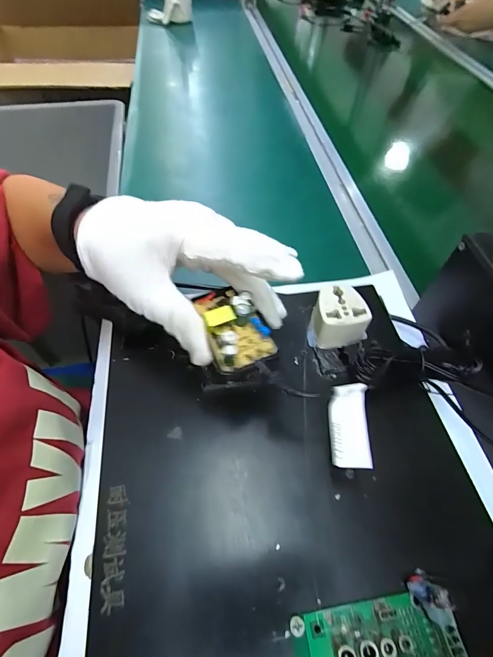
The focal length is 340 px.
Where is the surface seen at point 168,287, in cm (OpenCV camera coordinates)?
(-4.7, -2.4, 20.3)

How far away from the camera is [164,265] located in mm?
196

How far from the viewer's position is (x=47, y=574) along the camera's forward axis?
8.17 inches

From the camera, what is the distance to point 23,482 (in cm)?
20.6

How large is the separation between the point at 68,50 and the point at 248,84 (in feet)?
3.86

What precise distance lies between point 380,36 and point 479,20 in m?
0.23

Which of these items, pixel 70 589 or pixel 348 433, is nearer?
pixel 348 433

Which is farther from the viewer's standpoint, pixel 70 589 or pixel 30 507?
pixel 70 589

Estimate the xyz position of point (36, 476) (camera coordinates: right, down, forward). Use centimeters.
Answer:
(-13.1, 9.3, 21.3)

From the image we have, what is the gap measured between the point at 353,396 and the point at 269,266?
0.299 feet

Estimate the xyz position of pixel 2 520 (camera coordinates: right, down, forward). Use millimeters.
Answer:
(-138, 109, 193)

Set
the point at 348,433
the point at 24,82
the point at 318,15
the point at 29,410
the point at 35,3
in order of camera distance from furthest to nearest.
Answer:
1. the point at 35,3
2. the point at 318,15
3. the point at 24,82
4. the point at 29,410
5. the point at 348,433

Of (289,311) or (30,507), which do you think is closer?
(30,507)

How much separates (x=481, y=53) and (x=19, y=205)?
1.20 m

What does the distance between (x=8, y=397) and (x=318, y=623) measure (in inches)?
8.53

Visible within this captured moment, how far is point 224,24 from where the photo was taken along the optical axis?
0.95 meters

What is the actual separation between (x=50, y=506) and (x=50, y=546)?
0.03m

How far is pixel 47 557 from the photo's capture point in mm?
212

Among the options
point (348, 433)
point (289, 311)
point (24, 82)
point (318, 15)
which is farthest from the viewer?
point (318, 15)

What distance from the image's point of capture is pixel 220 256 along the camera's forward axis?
0.18m

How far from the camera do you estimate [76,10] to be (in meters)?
1.25

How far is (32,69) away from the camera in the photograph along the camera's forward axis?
40.40 inches

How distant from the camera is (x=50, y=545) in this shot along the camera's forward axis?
0.22 metres
